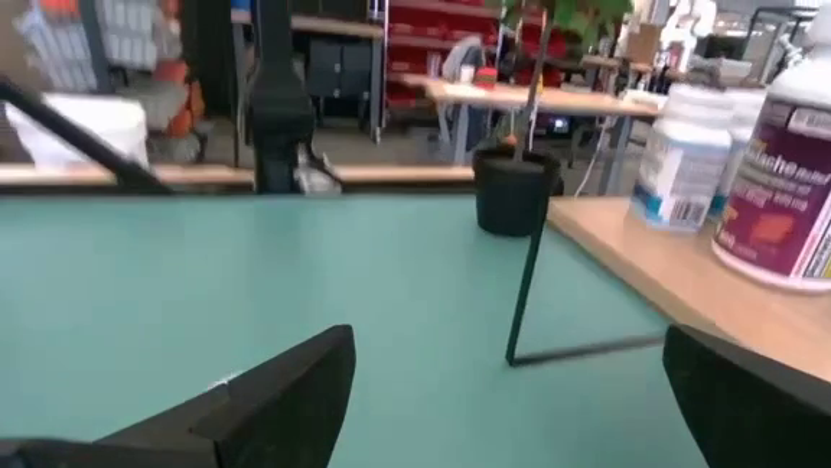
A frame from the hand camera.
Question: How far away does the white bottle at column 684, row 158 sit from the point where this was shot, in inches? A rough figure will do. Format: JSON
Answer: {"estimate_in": 10}

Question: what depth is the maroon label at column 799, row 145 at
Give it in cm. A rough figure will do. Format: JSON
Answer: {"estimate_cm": 22}

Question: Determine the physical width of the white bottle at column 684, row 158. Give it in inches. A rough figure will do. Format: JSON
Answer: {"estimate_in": 2}

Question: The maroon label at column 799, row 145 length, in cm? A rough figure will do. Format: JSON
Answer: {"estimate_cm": 8}

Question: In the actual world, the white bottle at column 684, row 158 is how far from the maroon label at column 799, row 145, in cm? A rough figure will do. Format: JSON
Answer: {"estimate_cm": 6}

